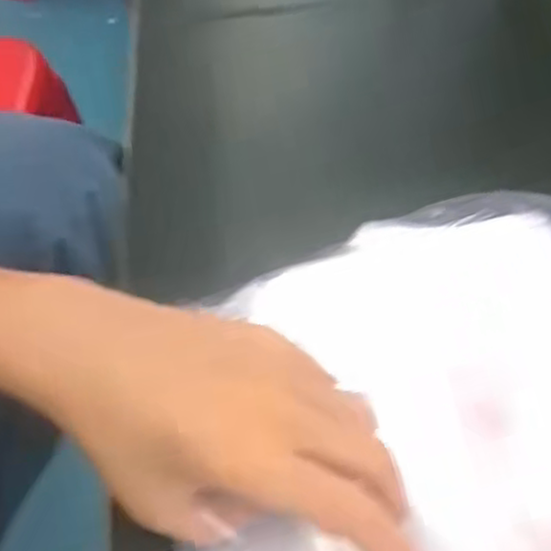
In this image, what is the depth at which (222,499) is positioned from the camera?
0.963 feet

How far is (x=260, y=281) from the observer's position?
379mm

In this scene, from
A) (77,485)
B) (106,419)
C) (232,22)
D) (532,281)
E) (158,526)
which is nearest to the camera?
(106,419)

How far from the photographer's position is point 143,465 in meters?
0.271

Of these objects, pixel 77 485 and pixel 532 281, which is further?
pixel 77 485

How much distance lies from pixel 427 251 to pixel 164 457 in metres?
0.178

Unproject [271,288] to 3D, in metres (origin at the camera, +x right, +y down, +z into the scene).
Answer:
(-0.002, 0.006, 0.380)

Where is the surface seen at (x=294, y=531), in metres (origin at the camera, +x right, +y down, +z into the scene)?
(0.009, 0.104, 0.307)

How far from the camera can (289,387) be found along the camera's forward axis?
283mm

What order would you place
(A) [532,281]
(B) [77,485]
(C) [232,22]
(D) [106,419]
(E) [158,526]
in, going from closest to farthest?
(D) [106,419], (E) [158,526], (A) [532,281], (C) [232,22], (B) [77,485]

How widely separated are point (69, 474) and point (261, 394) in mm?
522

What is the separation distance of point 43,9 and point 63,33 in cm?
6.3

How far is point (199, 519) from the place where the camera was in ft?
0.966

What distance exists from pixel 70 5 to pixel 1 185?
123.4 cm

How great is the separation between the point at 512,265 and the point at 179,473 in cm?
19.6

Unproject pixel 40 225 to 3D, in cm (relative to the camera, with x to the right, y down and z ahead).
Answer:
(-11.5, -2.5, 37.0)

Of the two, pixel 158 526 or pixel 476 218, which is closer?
pixel 158 526

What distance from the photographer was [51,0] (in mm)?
1465

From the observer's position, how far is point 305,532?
307mm

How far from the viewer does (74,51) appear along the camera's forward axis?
1563 millimetres

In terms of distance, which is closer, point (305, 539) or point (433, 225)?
point (305, 539)

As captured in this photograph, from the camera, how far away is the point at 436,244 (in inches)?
14.70
